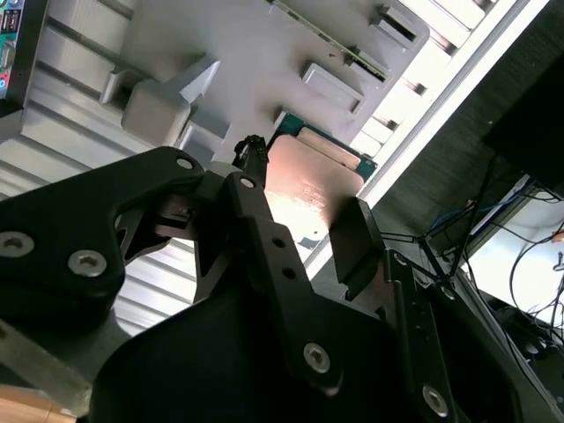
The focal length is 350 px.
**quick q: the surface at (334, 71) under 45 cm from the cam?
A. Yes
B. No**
A

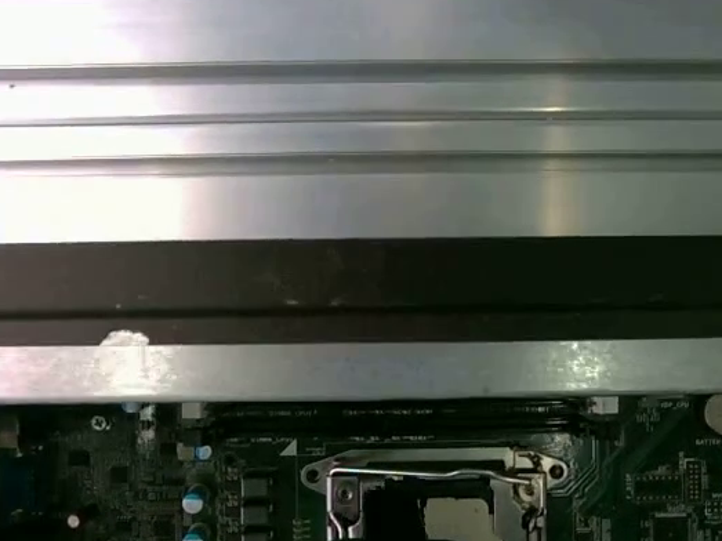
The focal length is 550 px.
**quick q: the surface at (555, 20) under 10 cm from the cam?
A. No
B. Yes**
A

